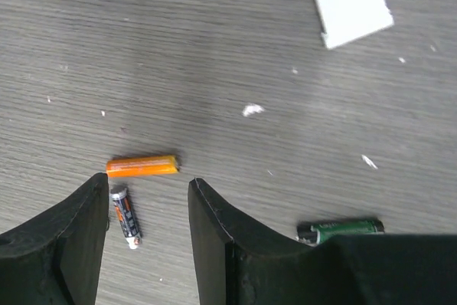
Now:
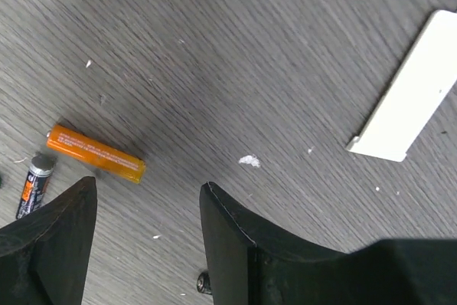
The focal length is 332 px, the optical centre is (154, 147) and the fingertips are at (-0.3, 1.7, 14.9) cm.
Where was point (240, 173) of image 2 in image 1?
[253, 123]
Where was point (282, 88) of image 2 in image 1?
[227, 44]
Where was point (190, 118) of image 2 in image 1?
[183, 107]
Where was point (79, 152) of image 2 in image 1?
[127, 170]
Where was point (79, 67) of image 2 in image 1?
[100, 118]
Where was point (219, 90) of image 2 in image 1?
[185, 76]
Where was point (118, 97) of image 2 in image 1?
[132, 122]
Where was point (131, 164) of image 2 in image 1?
[163, 161]
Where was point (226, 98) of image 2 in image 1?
[195, 78]
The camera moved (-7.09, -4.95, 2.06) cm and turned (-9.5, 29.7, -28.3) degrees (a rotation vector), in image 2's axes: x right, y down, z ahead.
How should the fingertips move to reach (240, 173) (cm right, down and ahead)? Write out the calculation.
Same point in image 1: (253, 123)
Lens distortion: small
Without the rotation = (253, 123) rotated by (9.5, -29.7, 28.3) degrees = (97, 76)
Shift in x = 97 - 240 = -143 px
Pixels from centre = 97 - 154 = -57 px
Depth = (focal length * move right - pixels from centre * move ahead) / shift = (332 * (-7.09) - (-57) * 2.06) / (-143) = (-2353.88 - (-117.42)) / (-143) = -2236.46 / (-143) = 15.6 cm
Right of the camera = (x - centre x) * depth / focal length = (240 - 154) * 15.6 / 332 = 4.0 cm
Down from the camera = (y - centre y) * depth / focal length = (173 - 147) * 15.6 / 332 = 1.2 cm
From the fingertips = (right, down, depth) - fingertips = (4.0, 1.2, 15.6) - (-0.3, 1.7, 14.9) = (4.3, -0.5, 0.7) cm
Would the fingertips close on that exact spot? maybe
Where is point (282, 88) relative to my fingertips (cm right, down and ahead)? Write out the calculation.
Same point in image 1: (227, 44)
Lens distortion: small
Without the rotation = (227, 44) rotated by (9.5, -29.7, 28.3) degrees = (114, -10)
Shift in x = 114 - 282 = -168 px
Pixels from centre = 114 - 154 = -40 px
Depth = (focal length * move right - pixels from centre * move ahead) / shift = (332 * (-7.09) - (-40) * 2.06) / (-168) = (-2353.88 - (-82.4)) / (-168) = -2271.48 / (-168) = 13.5 cm
Right of the camera = (x - centre x) * depth / focal length = (282 - 154) * 13.5 / 332 = 5.2 cm
Down from the camera = (y - centre y) * depth / focal length = (88 - 147) * 13.5 / 332 = -2.4 cm
From the fingertips = (right, down, depth) - fingertips = (5.2, -2.4, 13.5) - (-0.3, 1.7, 14.9) = (5.5, -4.1, -1.4) cm
Would the fingertips close on that exact spot? no
